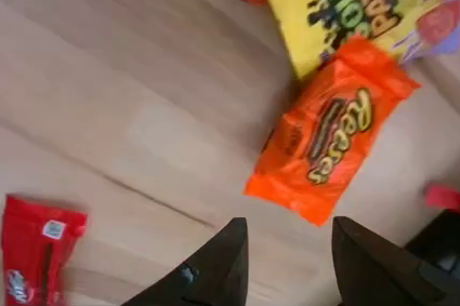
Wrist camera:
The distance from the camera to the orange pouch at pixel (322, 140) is 6 in.
